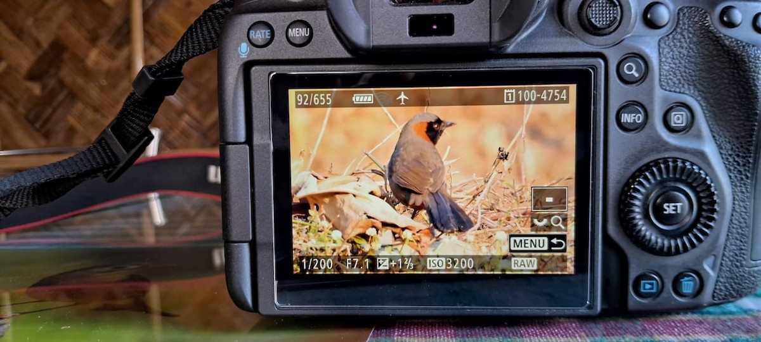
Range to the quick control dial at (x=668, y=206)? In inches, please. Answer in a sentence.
Measured from the camera, the quick control dial at (x=668, y=206) is 6.8 in away.
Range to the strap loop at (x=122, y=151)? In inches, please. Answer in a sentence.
Measured from the camera, the strap loop at (x=122, y=151) is 7.9 in away.
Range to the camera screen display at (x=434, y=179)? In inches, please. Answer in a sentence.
Measured from the camera, the camera screen display at (x=434, y=179) is 7.0 in away.
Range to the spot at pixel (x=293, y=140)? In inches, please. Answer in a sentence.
Measured from the camera, the spot at pixel (x=293, y=140) is 7.0 in away.
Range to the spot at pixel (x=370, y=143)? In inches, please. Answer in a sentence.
Measured from the camera, the spot at pixel (x=370, y=143) is 6.9 in away.
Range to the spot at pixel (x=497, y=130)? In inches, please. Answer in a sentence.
Measured from the camera, the spot at pixel (x=497, y=130) is 6.9 in away.
